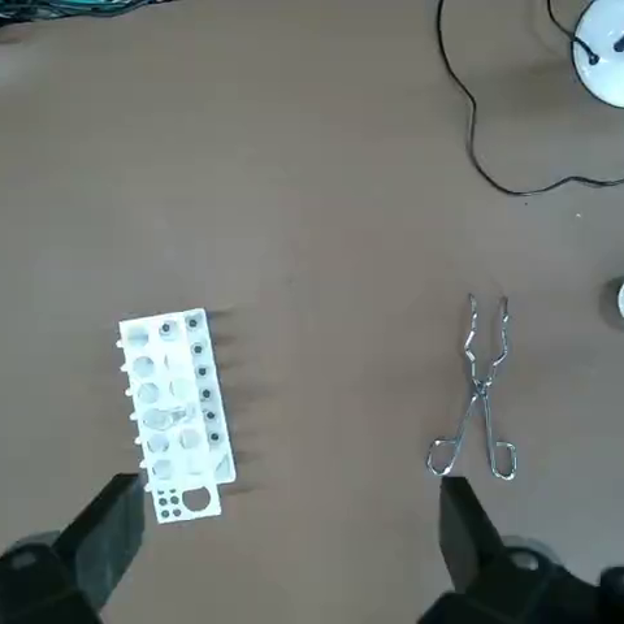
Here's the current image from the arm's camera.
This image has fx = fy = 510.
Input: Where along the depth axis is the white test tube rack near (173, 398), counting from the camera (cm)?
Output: Around 53.8cm
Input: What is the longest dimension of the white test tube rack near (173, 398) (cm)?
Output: Around 22.2cm
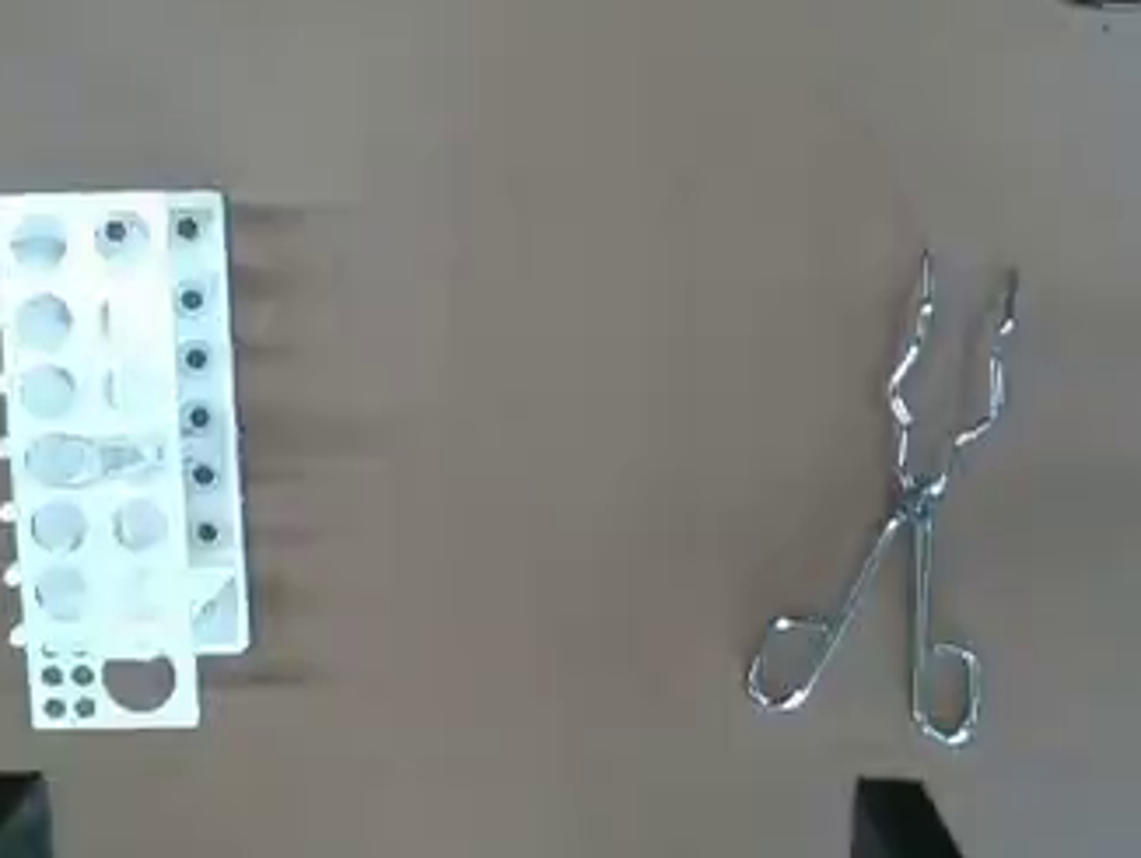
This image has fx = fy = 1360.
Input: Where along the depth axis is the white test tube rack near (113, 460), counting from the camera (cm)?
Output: Around 55.7cm
